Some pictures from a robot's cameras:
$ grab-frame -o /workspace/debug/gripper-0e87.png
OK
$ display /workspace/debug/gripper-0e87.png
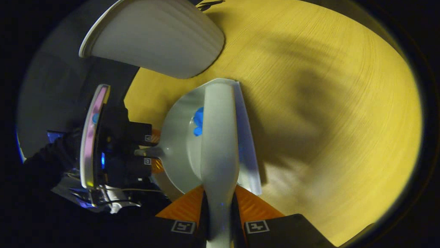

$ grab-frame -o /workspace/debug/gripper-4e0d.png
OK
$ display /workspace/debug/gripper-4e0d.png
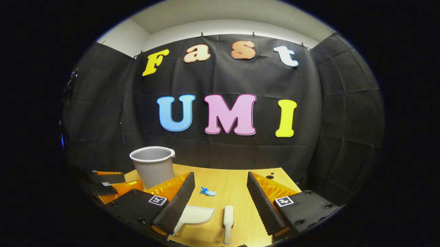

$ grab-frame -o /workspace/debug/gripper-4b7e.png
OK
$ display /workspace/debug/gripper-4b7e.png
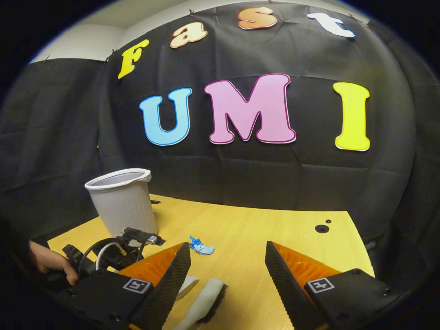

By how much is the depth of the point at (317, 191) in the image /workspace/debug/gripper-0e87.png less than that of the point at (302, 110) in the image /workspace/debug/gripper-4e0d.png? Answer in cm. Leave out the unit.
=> 57.0
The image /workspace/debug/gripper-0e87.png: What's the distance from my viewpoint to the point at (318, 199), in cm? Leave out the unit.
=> 14.8
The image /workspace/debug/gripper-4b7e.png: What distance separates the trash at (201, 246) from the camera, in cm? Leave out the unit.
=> 43.3
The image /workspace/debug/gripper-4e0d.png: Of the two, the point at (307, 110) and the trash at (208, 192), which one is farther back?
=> point at (307, 110)
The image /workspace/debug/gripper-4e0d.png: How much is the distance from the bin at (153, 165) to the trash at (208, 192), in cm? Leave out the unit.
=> 31.9
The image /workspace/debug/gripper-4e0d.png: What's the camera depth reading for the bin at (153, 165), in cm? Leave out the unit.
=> 37.5
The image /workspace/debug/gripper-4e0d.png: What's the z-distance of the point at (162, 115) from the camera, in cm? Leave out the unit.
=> 80.1
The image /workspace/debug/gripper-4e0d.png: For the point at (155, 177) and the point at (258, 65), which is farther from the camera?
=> point at (258, 65)
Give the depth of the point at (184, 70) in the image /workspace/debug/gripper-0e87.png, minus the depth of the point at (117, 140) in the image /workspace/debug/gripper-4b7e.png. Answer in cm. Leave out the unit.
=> -68.1
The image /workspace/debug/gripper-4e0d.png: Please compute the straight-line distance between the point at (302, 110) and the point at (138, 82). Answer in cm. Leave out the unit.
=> 151.3
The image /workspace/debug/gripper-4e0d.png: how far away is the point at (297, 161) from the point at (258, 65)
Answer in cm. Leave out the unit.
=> 100.2
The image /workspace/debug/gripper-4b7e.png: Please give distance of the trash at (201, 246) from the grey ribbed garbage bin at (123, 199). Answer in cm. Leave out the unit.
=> 28.8
